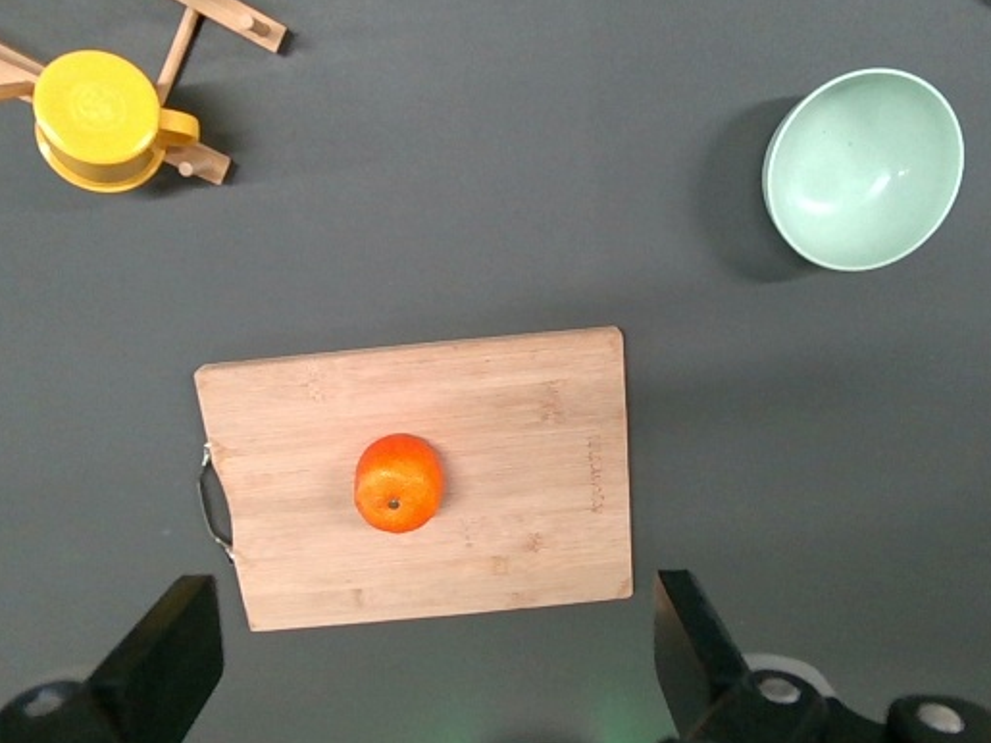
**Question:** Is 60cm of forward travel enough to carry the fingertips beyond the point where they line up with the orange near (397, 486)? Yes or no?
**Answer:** yes

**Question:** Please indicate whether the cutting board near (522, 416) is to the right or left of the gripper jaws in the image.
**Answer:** right

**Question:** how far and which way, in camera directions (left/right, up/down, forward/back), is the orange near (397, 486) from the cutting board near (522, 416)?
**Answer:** left 9.3cm, down 4.5cm, back 4.8cm

